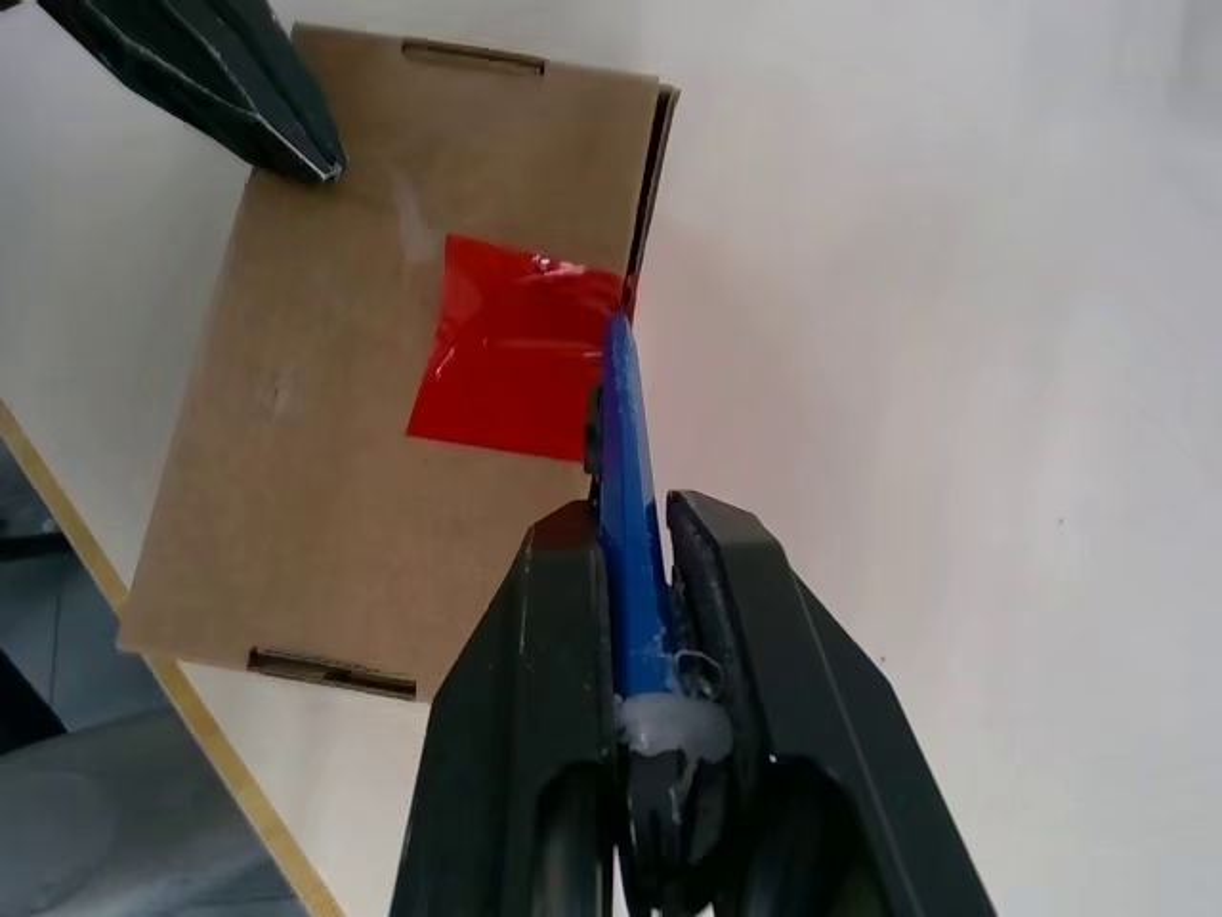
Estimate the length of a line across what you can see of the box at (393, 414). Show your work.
True span: about 13.1 cm
Endpoints: (319, 678), (497, 51)
Apparent span = sqrt((497 - 319)^2 + (678 - 51)^2) = 652 px
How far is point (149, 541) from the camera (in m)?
0.136
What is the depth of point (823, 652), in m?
0.065
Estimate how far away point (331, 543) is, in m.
0.137
